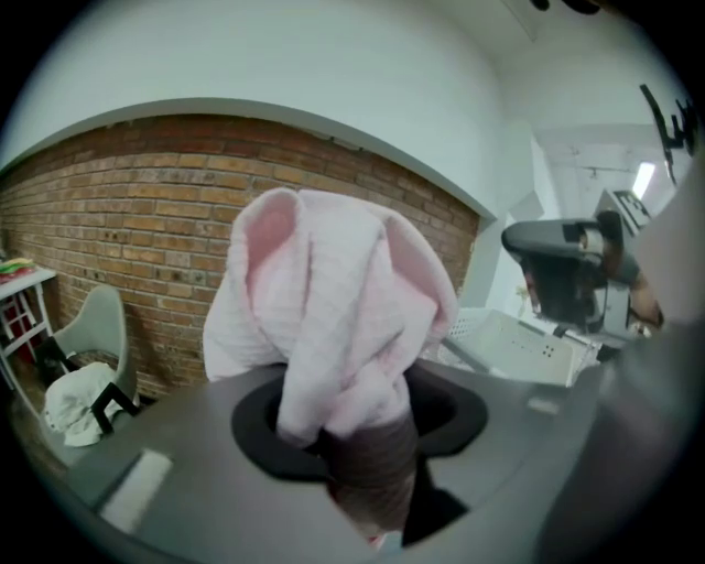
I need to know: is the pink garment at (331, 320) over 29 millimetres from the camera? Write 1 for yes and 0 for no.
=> 1
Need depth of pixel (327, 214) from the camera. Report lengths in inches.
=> Its depth is about 3.3 inches.
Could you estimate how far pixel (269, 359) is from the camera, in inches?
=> It's roughly 3.0 inches from the lens.
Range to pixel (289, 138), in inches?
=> 18.3 inches.
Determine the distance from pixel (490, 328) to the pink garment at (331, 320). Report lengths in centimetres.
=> 53.8 centimetres or so.
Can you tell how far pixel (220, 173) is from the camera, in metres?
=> Around 0.417 metres.
